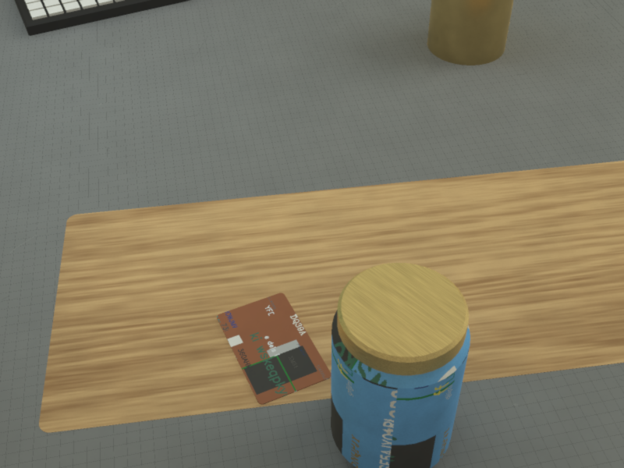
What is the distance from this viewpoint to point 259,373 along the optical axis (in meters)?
0.53

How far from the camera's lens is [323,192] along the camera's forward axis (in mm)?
670

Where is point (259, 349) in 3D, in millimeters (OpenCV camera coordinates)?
(-37, 81, 547)

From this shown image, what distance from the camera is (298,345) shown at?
0.55 meters

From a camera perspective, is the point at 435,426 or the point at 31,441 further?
the point at 31,441

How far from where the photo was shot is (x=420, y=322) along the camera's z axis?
409mm

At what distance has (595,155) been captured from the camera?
0.70m

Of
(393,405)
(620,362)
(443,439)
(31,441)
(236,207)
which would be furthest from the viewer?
(236,207)

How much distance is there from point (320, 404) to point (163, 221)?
0.22 metres

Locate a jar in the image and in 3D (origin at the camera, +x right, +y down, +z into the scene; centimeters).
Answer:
(397,366), at (4.4, 6.8, 39.6)

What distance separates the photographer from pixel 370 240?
62.6cm

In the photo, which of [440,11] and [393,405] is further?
[440,11]

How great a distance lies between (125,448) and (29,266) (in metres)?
0.19

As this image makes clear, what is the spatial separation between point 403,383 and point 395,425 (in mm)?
37

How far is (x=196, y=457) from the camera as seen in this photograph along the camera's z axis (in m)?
0.49

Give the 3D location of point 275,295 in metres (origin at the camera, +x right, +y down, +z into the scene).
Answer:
(-0.027, 0.046, 0.583)

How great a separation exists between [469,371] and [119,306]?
0.850ft

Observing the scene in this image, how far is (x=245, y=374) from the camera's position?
20.93 inches
